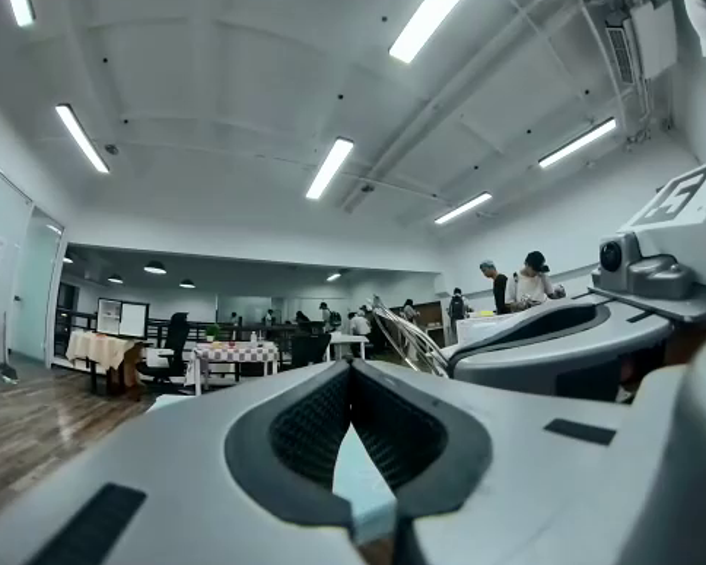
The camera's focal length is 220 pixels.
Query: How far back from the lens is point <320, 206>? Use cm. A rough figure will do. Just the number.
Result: 432
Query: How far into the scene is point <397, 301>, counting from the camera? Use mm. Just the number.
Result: 5858
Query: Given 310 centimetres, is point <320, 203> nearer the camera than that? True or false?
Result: false
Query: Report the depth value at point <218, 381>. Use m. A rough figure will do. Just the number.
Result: 3.00
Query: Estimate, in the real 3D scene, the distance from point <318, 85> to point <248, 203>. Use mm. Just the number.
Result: 2457
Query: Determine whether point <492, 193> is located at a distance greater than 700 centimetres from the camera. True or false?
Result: false
